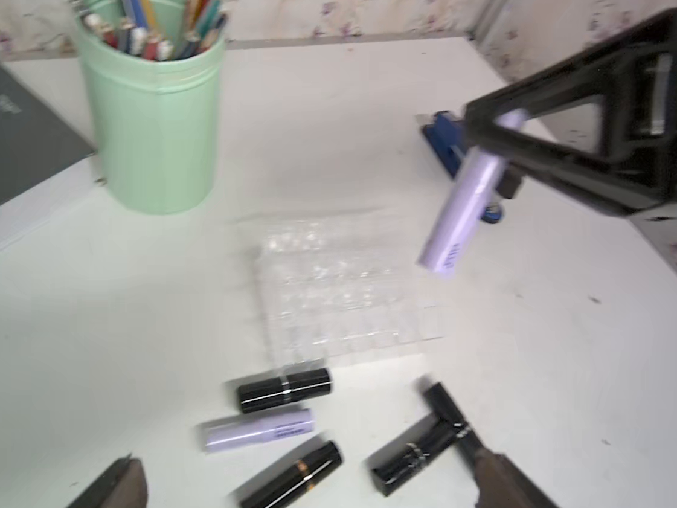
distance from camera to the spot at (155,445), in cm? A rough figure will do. approximately 29 cm
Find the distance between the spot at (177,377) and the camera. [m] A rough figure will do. approximately 0.31 m
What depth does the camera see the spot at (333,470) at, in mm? approximately 305 mm
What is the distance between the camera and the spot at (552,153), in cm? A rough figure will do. approximately 18 cm
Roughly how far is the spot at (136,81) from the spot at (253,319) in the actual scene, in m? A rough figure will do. approximately 0.20 m
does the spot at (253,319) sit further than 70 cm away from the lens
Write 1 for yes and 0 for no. 0
